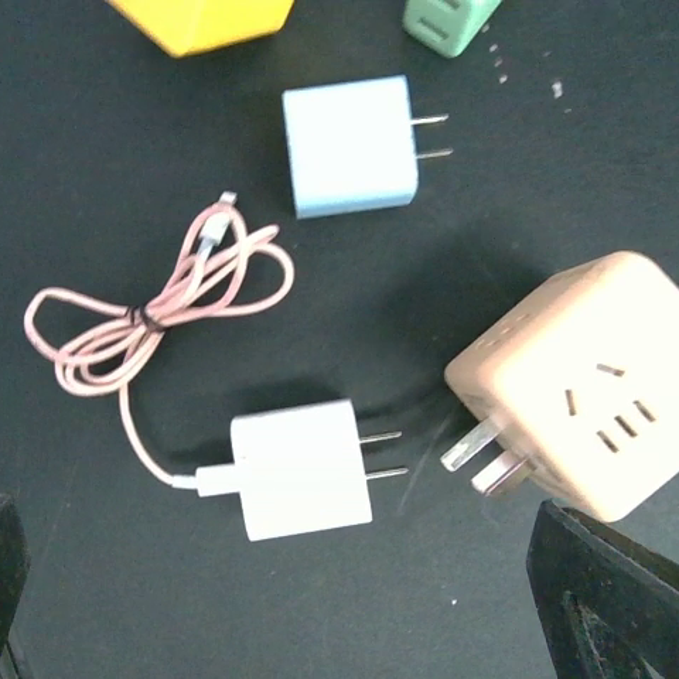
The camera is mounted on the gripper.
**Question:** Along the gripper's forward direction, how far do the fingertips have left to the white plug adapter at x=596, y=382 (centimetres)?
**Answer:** 5.9 centimetres.

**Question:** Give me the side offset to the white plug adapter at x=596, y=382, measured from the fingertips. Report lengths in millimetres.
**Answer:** 85 millimetres to the right.

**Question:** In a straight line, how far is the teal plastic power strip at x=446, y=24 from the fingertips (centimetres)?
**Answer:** 18.5 centimetres.

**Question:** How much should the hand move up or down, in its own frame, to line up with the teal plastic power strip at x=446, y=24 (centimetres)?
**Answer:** 8.9 centimetres up.

